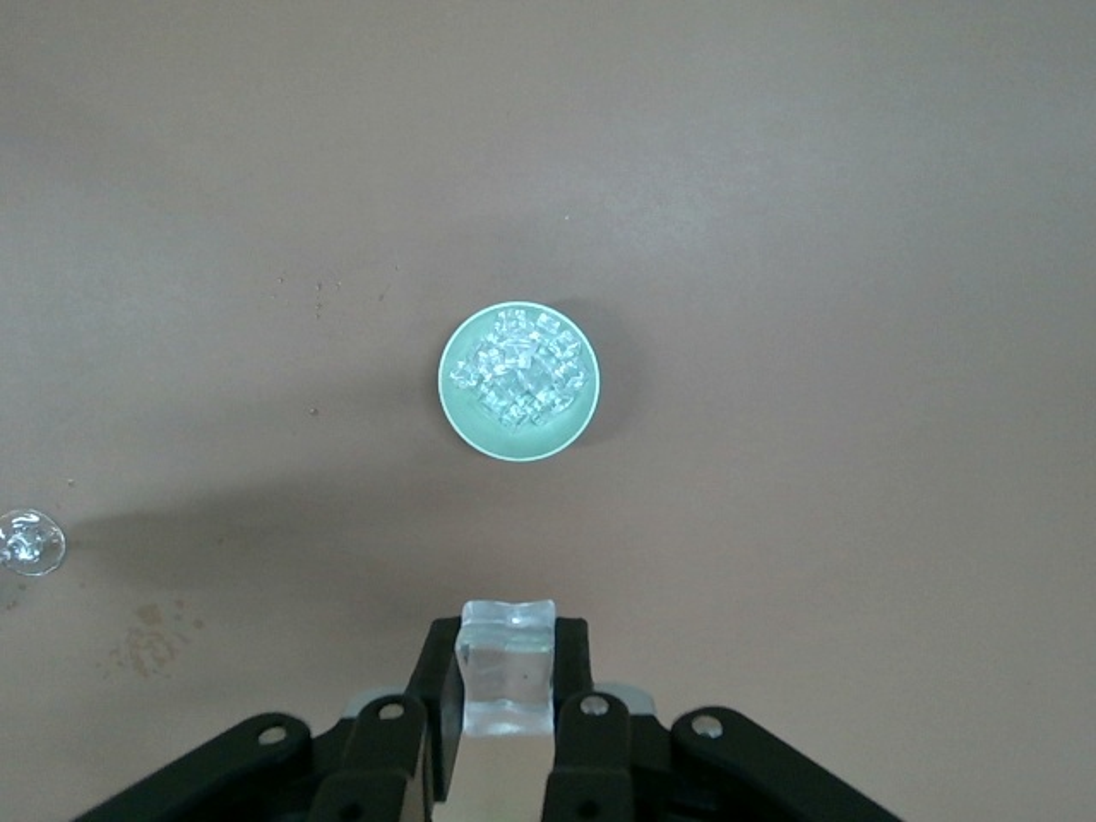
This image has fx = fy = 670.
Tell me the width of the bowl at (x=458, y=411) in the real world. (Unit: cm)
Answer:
Approximately 13.7 cm.
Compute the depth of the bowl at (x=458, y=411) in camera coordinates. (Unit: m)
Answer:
Estimated at 0.567 m.
